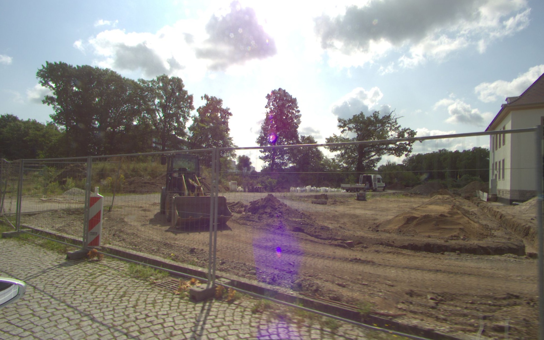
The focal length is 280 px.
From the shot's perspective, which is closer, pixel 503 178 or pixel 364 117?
pixel 503 178

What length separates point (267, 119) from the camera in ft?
207

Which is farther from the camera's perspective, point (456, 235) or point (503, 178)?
point (503, 178)

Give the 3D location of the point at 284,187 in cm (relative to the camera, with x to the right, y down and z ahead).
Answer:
(194, 194, 4568)

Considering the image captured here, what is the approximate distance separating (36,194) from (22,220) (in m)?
12.9

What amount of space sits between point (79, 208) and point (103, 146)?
6192cm

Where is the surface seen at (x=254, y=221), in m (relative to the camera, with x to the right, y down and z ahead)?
(-0.67, 1.65, 10.34)

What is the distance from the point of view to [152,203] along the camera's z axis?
49.3 feet

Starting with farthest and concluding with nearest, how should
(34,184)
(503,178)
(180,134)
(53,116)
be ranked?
(53,116), (180,134), (503,178), (34,184)

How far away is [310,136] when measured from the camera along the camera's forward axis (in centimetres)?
5913

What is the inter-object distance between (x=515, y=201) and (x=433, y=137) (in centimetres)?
3538

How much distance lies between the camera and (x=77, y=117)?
7607 centimetres

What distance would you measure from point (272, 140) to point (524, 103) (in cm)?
4540

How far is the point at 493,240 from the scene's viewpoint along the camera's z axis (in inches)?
412

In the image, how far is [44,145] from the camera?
7004 cm

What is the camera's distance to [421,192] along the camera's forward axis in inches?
1779

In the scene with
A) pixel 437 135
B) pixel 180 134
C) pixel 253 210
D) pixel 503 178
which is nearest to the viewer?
pixel 437 135

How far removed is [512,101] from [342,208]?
29.2m

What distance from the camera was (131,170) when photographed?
26337 mm

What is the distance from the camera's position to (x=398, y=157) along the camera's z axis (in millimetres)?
62058

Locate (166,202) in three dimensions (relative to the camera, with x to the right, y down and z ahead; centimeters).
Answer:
(-393, 97, 1030)

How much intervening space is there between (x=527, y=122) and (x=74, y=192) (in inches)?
1640
